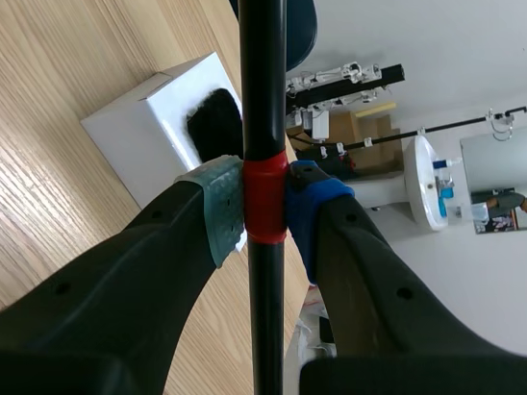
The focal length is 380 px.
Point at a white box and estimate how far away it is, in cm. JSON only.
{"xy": [138, 131], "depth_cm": 28.8}
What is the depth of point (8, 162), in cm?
25.3
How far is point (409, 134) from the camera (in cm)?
176.4
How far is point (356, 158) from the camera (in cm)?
258.3
